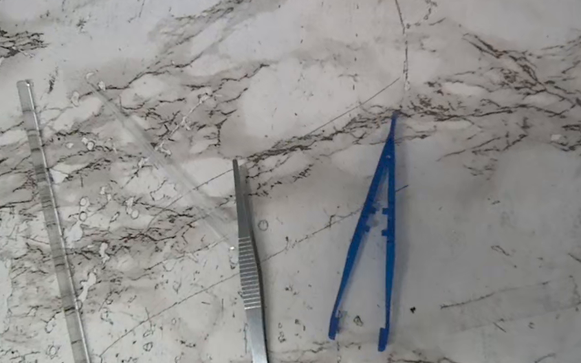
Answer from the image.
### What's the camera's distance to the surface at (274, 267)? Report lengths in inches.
Roughly 9.1 in.

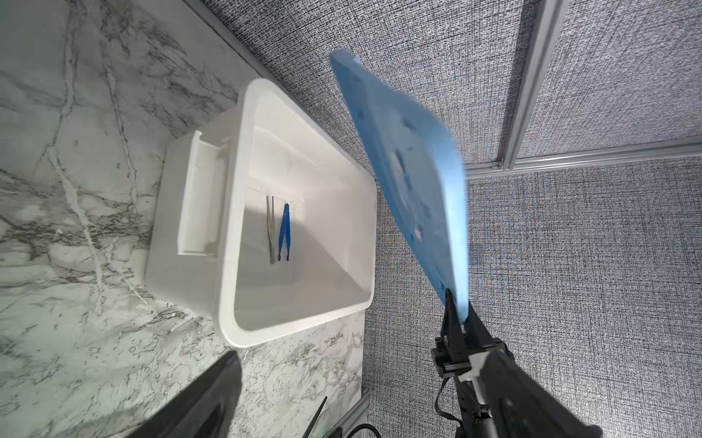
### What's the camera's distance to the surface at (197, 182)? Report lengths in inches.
Roughly 7.8 in.

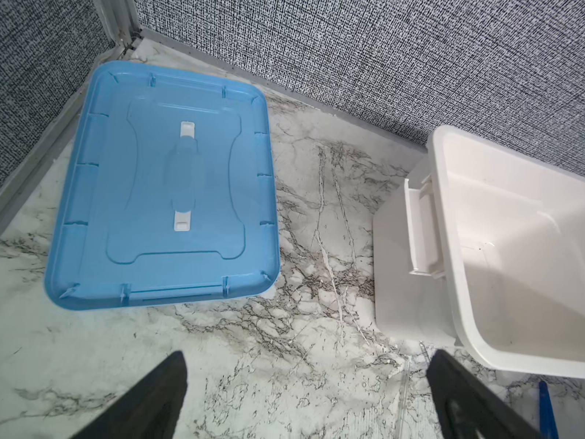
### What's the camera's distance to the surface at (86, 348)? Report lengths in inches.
Roughly 10.3 in.

